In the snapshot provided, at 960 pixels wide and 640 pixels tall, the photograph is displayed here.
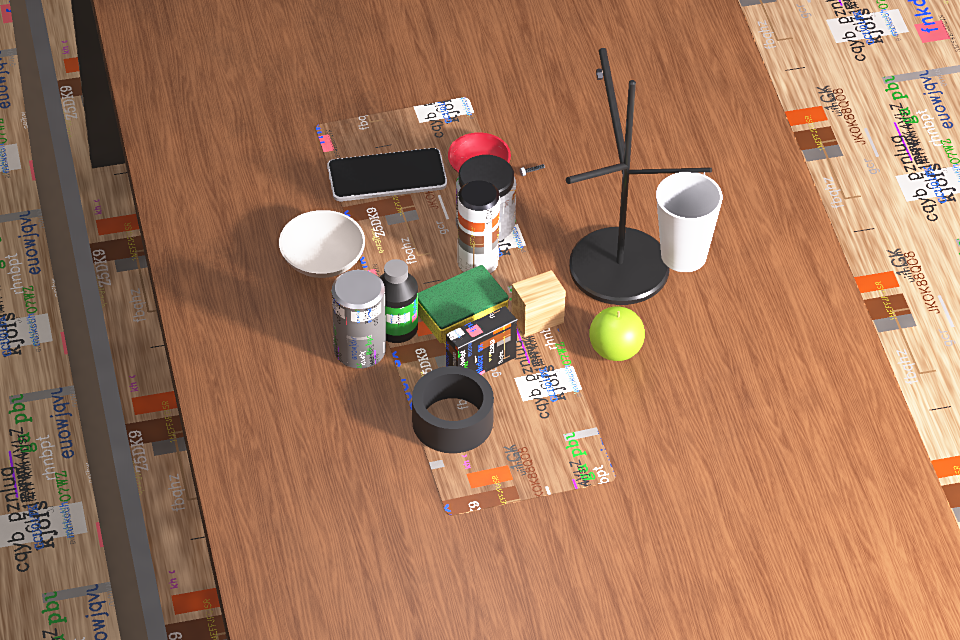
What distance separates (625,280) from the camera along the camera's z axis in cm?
391.5

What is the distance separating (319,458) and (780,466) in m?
0.570

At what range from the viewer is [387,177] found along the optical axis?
4038 millimetres

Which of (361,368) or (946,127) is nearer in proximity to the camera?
(361,368)

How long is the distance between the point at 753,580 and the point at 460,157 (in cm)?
78.1

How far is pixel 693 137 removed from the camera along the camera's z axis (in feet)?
13.475

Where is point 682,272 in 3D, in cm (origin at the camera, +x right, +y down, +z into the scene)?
(26.5, -6.2, 394.4)

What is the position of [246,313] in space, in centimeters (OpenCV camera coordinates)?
(-30.1, -0.8, 388.8)

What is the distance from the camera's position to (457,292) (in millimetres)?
3869

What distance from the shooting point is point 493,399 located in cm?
373.4

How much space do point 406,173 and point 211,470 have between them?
552mm

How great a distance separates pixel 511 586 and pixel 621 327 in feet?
1.277

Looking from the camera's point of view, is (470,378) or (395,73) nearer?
(470,378)

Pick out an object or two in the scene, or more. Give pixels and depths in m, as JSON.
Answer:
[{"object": "box", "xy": [483, 342], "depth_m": 3.777}, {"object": "bowl", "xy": [322, 243], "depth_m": 3.965}]

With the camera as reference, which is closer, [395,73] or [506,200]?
[506,200]

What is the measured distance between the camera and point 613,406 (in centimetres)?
379.3

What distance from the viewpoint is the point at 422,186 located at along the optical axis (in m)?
4.027

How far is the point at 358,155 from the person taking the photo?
4.075 metres
